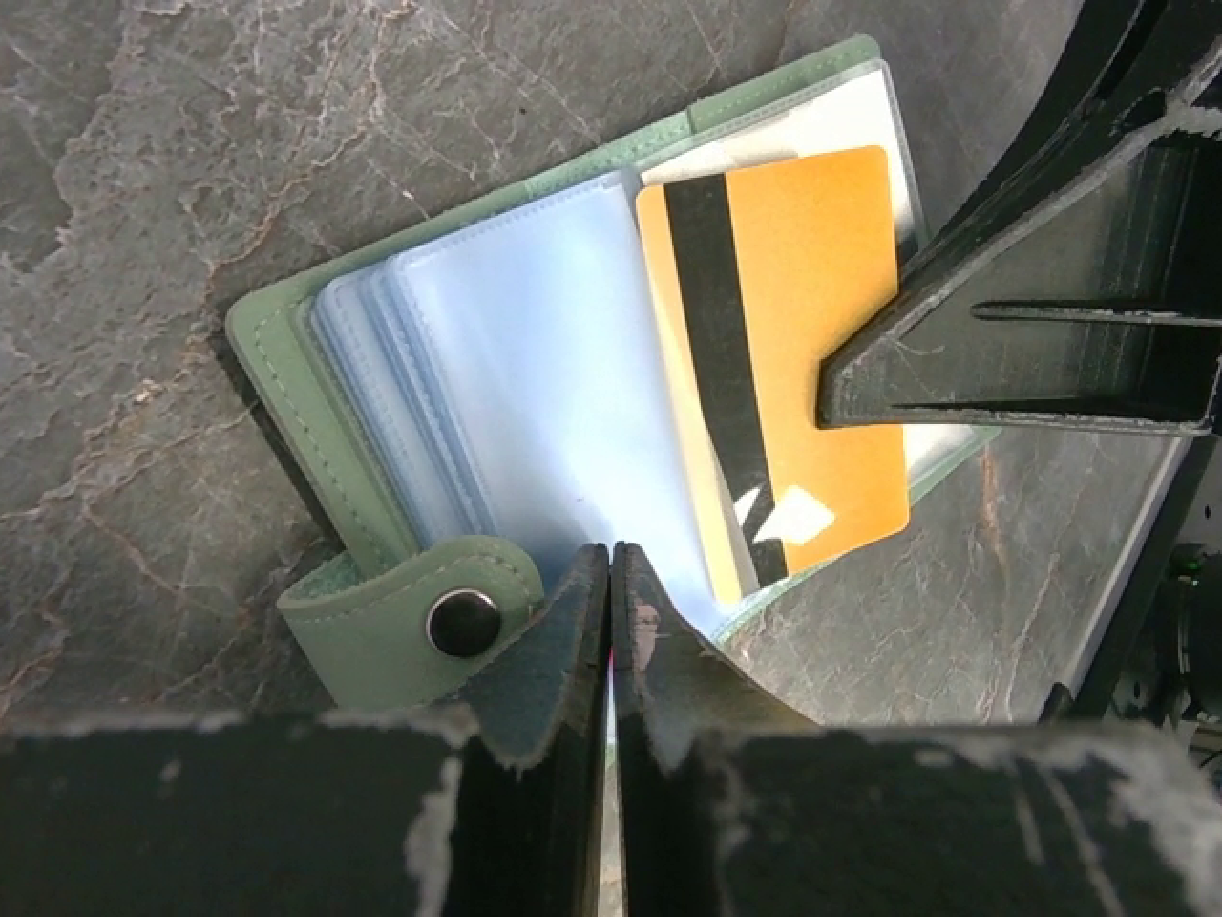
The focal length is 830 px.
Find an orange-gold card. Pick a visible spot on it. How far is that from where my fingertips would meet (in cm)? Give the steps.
Where the fingertips would meet: at (607, 564), depth ≈ 14.9 cm
Orange-gold card: at (770, 237), depth ≈ 16.4 cm
Ahead = object depth − fingertip depth = 16.4 − 14.9 = 1.5 cm
Right of the fingertips ≈ 3.2 cm
Down from the fingertips ≈ -6.3 cm
Distance = √(ahead² + right² + down²) = √(1.5² + 3.2² + (-6.3)²) = 7.2 cm
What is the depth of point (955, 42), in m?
0.251
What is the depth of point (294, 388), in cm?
12.3
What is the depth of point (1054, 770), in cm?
3.2
